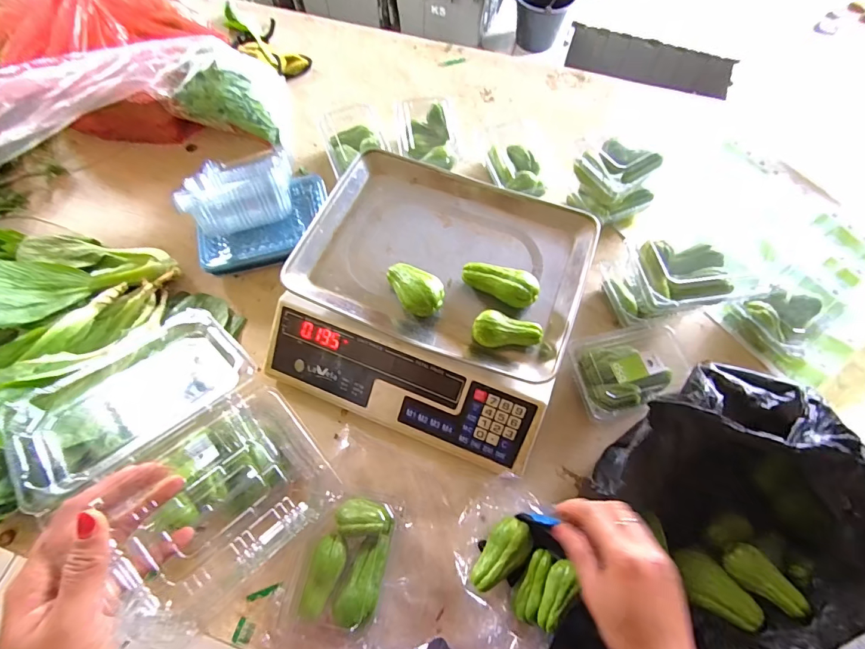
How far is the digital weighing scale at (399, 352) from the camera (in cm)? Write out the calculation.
Opposite edges: (284, 262), (565, 348)
Real span ≈ 36.8 cm
Span in pixels = √((565 − 284)² + (348 − 262)²) = 294 px
Focal length ≈ 420 px
Depth = focal length × real span / span in pixels = 420 × 36.8 / 294 = 52.6 cm
